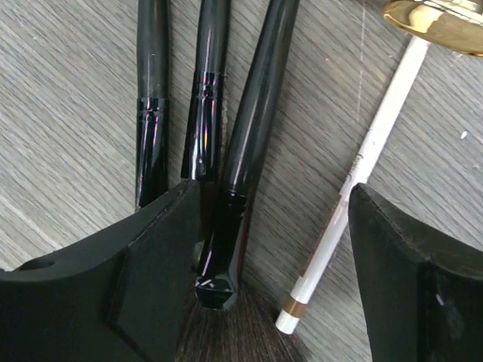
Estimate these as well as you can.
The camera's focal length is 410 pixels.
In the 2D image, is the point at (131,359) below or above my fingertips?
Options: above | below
below

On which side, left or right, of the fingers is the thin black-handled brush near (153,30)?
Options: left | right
left

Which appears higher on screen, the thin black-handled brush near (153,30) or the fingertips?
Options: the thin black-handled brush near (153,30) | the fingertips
the thin black-handled brush near (153,30)

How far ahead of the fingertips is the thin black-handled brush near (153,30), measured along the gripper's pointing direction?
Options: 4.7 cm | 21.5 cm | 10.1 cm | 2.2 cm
4.7 cm

